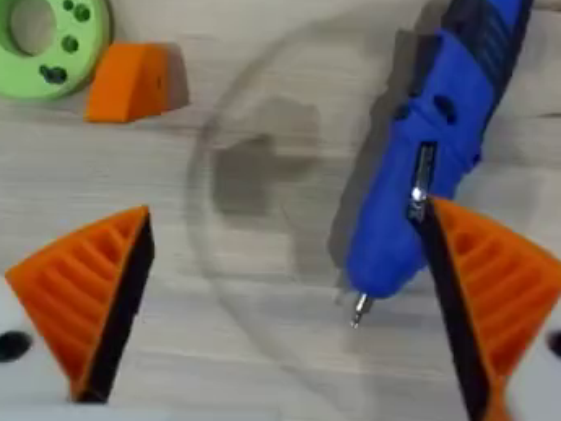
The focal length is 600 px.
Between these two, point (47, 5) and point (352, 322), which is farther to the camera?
point (352, 322)

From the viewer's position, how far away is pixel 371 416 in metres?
0.41

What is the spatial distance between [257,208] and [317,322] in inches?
3.37

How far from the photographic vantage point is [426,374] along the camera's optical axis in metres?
0.40

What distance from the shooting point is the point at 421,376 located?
40.0 cm

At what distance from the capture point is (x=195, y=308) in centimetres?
39.3

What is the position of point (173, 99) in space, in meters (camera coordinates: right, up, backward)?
(-0.066, 0.068, -0.364)

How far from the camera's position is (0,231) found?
385 millimetres

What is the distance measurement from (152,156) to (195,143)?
2.9 centimetres

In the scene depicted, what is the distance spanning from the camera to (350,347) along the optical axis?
39.7 cm

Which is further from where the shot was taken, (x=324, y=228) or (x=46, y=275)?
(x=324, y=228)

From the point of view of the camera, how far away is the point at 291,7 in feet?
1.15

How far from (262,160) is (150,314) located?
0.419ft

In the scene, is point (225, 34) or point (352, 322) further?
point (352, 322)

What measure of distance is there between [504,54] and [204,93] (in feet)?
0.57

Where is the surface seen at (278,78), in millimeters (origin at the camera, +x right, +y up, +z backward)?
(-1, 80, -360)

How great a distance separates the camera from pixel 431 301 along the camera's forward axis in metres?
0.39

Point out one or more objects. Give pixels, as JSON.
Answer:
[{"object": "screwdriver", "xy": [436, 192]}]
